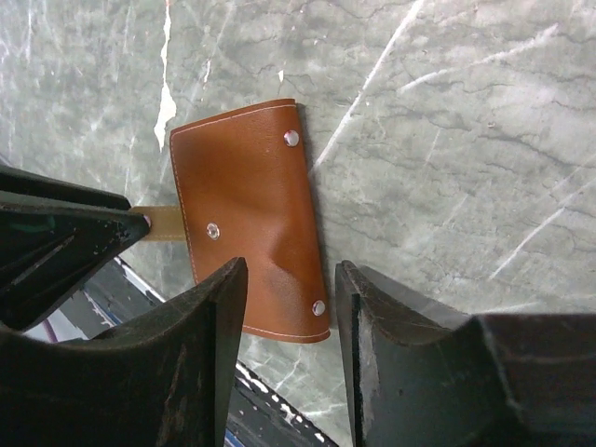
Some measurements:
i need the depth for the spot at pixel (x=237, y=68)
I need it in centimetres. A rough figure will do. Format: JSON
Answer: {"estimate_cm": 17}
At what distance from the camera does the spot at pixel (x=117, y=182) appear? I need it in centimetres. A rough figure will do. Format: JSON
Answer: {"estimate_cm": 26}
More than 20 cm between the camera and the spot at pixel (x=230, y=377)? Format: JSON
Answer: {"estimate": false}
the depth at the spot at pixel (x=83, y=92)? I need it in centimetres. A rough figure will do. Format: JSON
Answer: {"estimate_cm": 26}
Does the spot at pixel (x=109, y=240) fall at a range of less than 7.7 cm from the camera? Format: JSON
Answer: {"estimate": false}
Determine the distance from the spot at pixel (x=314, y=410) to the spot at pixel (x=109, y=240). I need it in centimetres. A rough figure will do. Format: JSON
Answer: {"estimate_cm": 14}
